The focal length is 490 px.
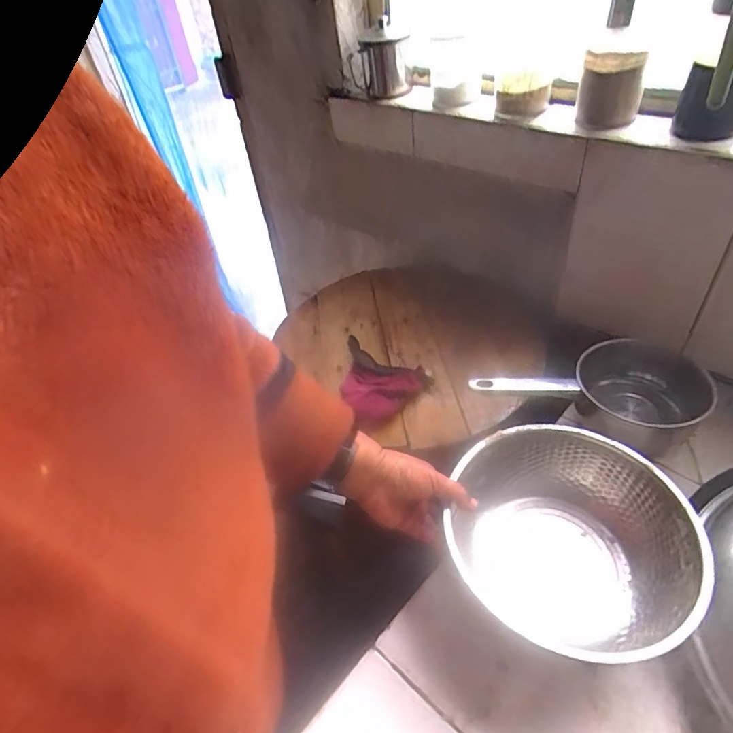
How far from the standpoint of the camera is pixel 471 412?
2.325ft

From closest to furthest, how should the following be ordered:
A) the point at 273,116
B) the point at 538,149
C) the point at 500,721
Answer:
the point at 500,721
the point at 538,149
the point at 273,116

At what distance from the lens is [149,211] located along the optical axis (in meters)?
0.24

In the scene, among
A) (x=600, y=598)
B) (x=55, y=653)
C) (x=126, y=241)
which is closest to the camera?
(x=55, y=653)

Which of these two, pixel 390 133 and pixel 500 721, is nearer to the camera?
pixel 500 721

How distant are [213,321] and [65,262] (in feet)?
0.24

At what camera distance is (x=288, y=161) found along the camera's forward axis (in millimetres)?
1066

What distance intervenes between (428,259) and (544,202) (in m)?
0.30

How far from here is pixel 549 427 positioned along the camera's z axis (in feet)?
1.92

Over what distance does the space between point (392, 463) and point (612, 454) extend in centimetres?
26.0

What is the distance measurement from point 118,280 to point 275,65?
88.2cm

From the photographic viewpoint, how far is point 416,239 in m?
0.99

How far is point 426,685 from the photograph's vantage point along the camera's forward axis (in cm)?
47.4

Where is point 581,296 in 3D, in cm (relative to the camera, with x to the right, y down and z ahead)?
(41.1, -13.3, 94.2)

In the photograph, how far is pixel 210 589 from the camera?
0.719 ft

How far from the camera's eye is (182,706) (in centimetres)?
19.2

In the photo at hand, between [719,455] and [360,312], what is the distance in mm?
570

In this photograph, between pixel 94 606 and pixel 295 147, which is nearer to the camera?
pixel 94 606

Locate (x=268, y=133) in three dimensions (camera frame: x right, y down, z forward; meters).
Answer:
(-0.208, -0.496, 1.051)

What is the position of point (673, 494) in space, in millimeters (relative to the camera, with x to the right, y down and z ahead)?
(322, 135, 518)

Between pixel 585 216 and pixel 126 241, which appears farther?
pixel 585 216

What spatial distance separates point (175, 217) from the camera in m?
0.25

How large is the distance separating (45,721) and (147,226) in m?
0.20
